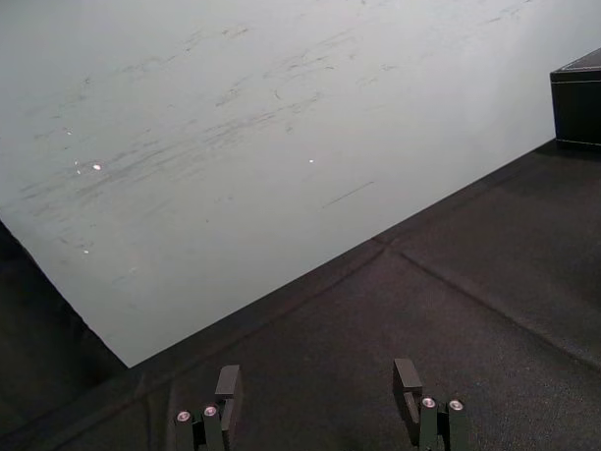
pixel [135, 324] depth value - 67.1 cm
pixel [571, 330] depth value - 29.4 cm
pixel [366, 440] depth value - 28.8 cm
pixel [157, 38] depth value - 58.9 cm
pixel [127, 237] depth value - 63.7 cm
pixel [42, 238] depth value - 61.5 cm
